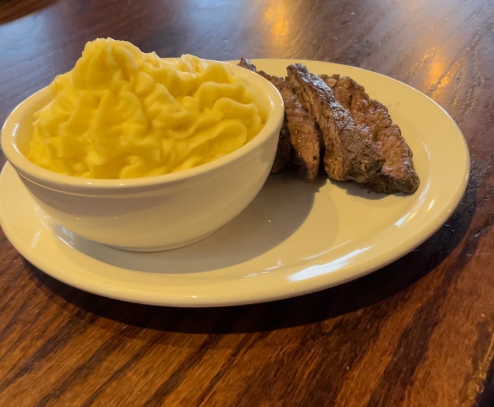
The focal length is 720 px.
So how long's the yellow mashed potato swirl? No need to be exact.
About 11 centimetres.
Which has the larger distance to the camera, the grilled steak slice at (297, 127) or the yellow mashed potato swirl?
The grilled steak slice.
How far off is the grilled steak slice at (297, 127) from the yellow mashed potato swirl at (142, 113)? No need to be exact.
About 12 centimetres.
